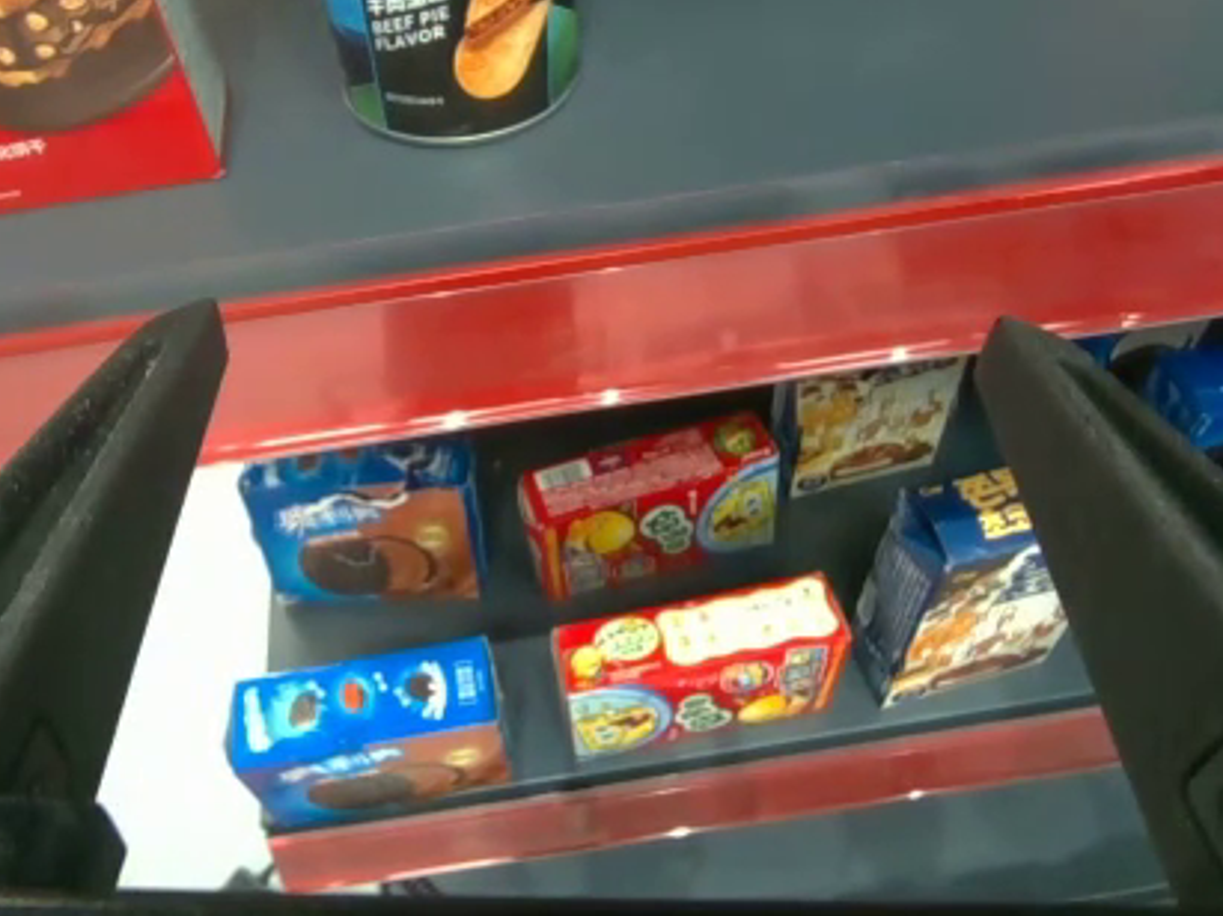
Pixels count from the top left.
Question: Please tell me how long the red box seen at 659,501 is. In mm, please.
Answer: 151

